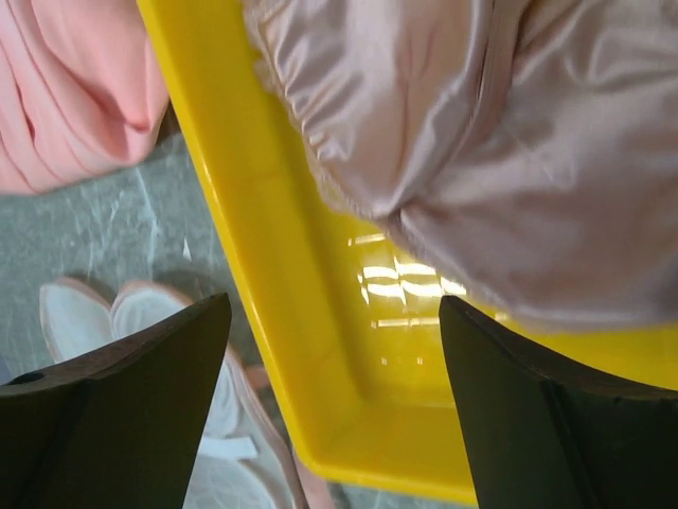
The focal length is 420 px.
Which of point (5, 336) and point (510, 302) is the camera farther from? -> Point (5, 336)
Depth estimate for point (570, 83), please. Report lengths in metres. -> Around 0.161 meters
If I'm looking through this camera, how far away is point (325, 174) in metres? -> Around 0.221 meters
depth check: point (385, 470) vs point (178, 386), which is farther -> Point (385, 470)
